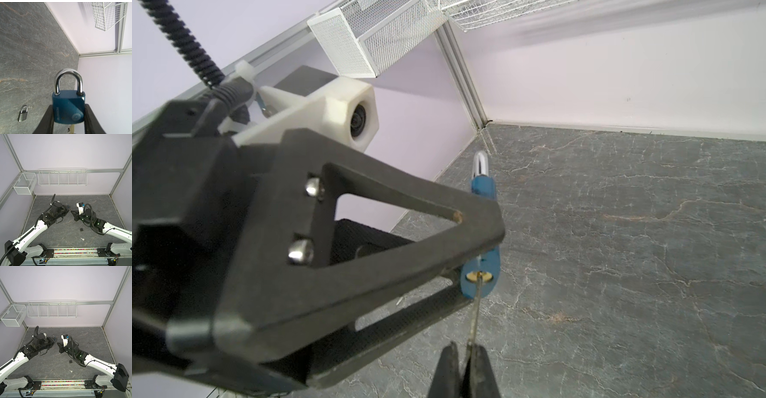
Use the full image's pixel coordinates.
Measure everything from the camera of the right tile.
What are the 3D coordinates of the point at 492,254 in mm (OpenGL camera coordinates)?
(17, -19, -108)

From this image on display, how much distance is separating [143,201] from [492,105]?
78.8cm

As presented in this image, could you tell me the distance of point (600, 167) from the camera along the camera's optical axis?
1.663ft

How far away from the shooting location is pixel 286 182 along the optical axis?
89 mm

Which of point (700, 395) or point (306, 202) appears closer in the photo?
point (306, 202)

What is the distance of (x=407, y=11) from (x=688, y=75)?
468mm

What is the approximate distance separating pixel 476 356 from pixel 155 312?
0.077m

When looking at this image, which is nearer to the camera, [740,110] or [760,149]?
[760,149]

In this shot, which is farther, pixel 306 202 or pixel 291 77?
pixel 291 77

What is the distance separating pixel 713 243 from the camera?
342 millimetres

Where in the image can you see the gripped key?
(477,313)

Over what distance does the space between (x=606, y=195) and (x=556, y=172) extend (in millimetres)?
110

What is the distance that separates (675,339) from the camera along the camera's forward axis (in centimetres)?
29.9

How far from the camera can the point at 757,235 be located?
325mm

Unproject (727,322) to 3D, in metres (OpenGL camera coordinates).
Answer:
(0.288, -0.120, -0.287)

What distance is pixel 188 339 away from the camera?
0.067 m

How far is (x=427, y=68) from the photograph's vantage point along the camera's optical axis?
28.42 inches

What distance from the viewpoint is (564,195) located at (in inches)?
19.72
